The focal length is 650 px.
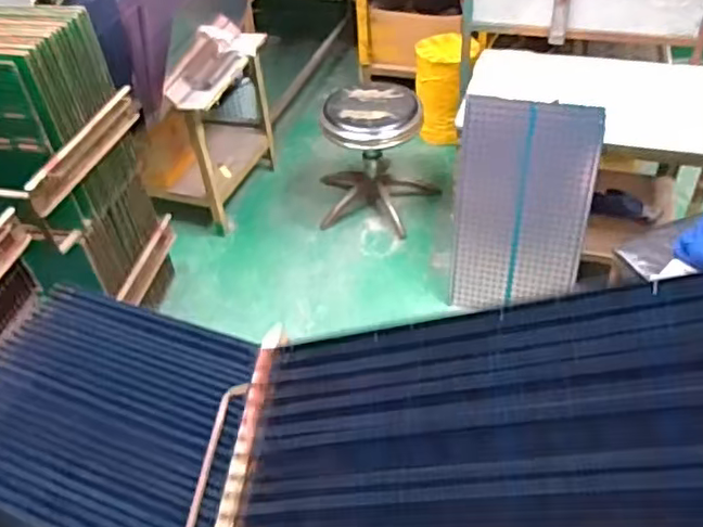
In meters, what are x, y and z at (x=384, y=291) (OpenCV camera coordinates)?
(0.094, 0.079, 1.859)

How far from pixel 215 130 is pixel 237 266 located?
44.2cm

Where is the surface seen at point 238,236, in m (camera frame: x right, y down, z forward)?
(-0.349, -0.082, 2.015)

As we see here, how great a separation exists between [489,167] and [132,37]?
888 millimetres

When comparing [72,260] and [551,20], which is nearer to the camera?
[72,260]

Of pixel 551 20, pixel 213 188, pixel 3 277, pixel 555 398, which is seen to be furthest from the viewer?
pixel 213 188

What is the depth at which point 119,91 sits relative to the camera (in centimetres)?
151.2

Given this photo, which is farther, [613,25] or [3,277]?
[613,25]

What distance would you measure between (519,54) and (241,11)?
83.3 centimetres

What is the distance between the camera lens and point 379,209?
6.813 feet

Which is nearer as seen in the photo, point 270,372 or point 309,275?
point 270,372

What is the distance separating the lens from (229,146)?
2.095 m

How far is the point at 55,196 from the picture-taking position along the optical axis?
4.487 feet

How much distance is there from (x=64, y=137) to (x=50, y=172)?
0.082 metres

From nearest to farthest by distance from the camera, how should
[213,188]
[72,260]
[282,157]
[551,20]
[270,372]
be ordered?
[270,372], [72,260], [551,20], [213,188], [282,157]

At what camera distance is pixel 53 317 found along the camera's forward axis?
1.003 metres

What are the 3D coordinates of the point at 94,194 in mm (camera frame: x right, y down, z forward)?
(-582, -156, 1483)

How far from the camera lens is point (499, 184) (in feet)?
5.317

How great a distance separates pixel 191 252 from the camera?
1.959 metres

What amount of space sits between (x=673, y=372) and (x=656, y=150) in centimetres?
127.1

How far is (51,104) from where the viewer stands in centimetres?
132.1

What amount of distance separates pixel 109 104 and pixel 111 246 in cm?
33.7

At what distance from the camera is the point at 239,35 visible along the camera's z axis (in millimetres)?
1958
